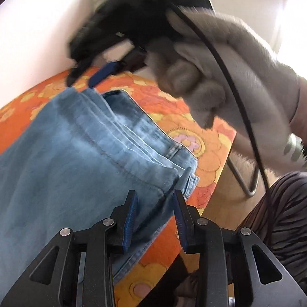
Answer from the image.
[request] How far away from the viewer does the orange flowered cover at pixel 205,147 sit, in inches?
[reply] Around 8.6 inches.
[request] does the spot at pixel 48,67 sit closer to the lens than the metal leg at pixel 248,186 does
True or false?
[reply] true
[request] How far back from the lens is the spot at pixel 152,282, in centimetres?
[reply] Around 9.6 centimetres.
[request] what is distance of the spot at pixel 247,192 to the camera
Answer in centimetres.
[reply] Maybe 57.1 centimetres.
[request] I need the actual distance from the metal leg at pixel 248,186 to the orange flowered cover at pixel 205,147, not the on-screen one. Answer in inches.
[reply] Roughly 22.8 inches in a straight line.
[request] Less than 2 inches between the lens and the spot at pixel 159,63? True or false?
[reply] false
